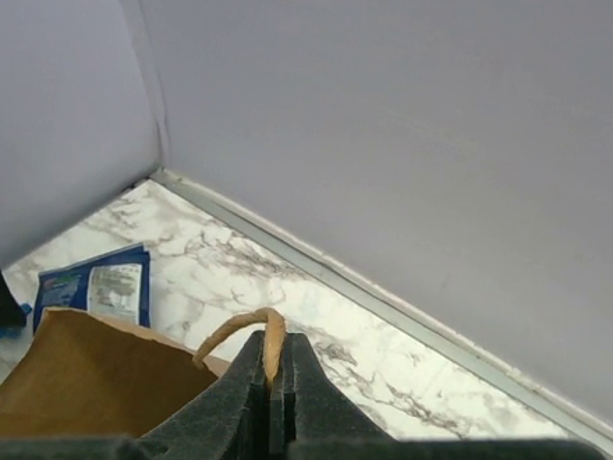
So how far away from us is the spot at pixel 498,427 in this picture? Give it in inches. approximately 22 in
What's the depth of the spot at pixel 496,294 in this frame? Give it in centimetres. approximately 57 cm
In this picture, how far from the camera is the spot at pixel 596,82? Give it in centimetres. approximately 40 cm
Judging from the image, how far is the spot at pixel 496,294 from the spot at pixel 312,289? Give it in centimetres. approximately 22 cm
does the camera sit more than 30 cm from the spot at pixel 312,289 yes
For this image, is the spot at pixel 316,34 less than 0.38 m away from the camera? no
